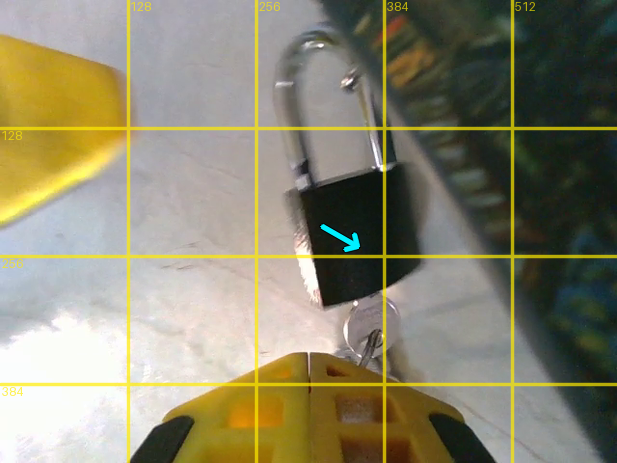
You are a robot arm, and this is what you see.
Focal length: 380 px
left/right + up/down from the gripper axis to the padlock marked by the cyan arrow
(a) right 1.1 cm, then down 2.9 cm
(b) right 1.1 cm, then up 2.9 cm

(b)

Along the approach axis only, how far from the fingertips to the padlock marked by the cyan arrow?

1.2 cm.

